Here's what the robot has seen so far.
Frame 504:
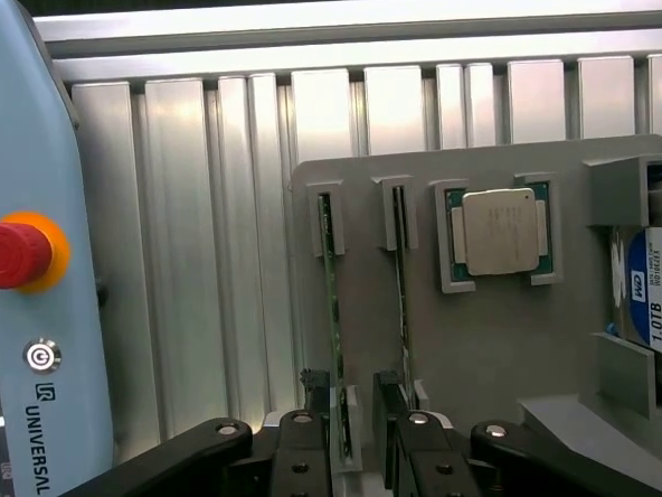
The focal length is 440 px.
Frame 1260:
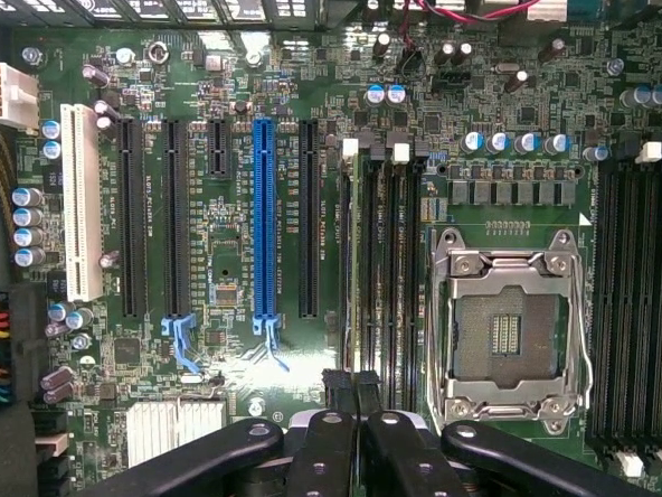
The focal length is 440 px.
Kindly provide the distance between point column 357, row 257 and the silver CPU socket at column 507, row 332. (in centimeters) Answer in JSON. {"estimate_cm": 8.2}
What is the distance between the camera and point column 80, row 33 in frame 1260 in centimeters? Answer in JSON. {"estimate_cm": 20.0}
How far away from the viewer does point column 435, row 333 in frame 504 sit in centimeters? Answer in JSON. {"estimate_cm": 24.1}
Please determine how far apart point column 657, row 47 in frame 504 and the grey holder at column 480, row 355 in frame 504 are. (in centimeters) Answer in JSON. {"estimate_cm": 19.9}
